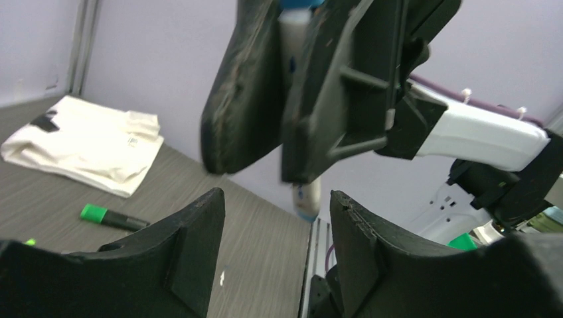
Input: How far is the white-bodied pen at (x=295, y=47) to the green-capped highlighter at (x=113, y=217)? [meters] Digits only.
Output: 0.501
Input: Depth-wise, the green-capped highlighter at (x=113, y=217) or the white-bodied pen at (x=295, y=47): which comes first?
Output: white-bodied pen
Input: Can you tell how far pixel (x=270, y=128) is from the camera? [meters] Digits only.
Output: 0.085
Input: Pixel (x=251, y=116): less than 0.1 metres from camera? Yes or no?
Output: Yes.
Input: How much distance separates the camera from pixel (x=456, y=80)? [meters] Digits only.
Output: 0.599
Input: depth check: pixel (x=261, y=188) vs pixel (x=103, y=224), which is farther
Output: pixel (x=261, y=188)
Input: Is pixel (x=350, y=159) more distant from the camera than 0.42 metres? Yes or no?
Output: Yes.
